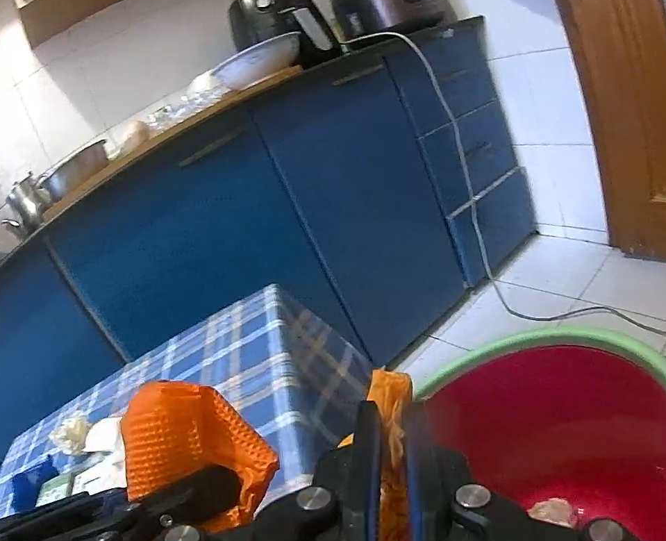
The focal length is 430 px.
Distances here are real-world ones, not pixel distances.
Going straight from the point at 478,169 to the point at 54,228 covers 42.9 in.
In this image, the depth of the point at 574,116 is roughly 40.7 in.
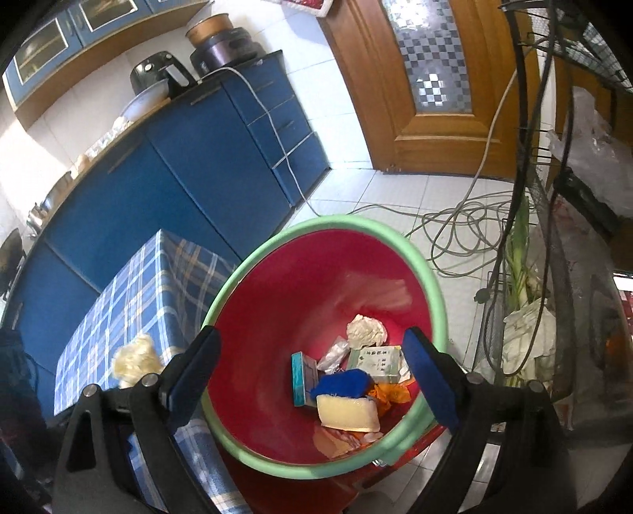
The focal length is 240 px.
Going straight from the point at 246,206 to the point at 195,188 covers 10.2 in.
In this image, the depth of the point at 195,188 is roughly 30.7 in.
